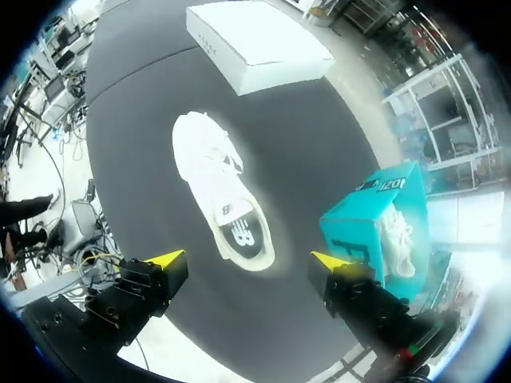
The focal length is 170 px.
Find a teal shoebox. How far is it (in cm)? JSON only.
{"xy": [350, 225], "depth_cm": 25.4}
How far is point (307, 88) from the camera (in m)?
0.385
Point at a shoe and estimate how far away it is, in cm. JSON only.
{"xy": [208, 159], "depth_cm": 23.6}
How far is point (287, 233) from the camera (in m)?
0.332
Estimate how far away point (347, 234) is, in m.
0.267
